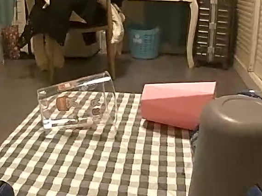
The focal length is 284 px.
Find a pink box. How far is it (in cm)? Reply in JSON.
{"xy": [176, 104], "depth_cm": 35.5}
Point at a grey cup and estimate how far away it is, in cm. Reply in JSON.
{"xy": [235, 164], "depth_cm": 18.5}
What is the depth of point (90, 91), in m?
0.35
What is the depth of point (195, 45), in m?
2.36
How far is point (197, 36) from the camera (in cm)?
231.3
